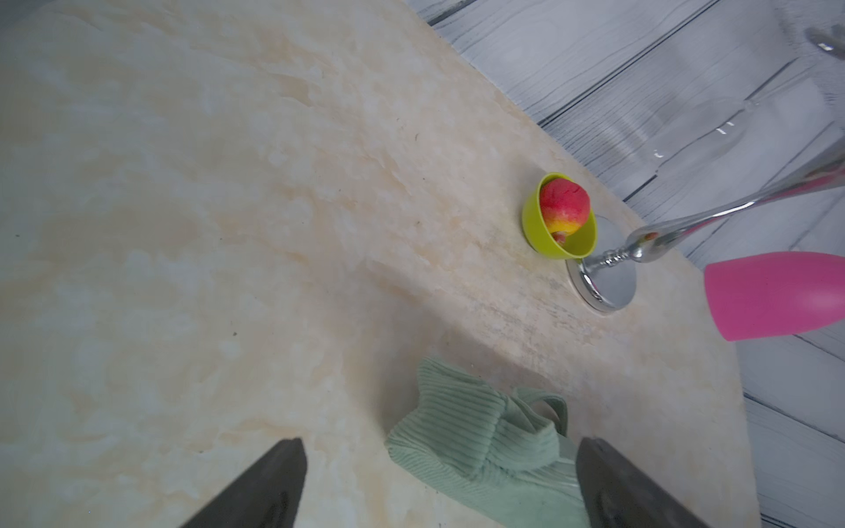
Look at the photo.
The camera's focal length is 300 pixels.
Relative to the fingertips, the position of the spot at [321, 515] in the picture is lower.
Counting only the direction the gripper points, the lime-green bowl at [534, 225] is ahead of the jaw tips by 299 millimetres.
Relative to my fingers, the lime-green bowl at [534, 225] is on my right.
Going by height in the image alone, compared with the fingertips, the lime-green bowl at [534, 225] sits higher.
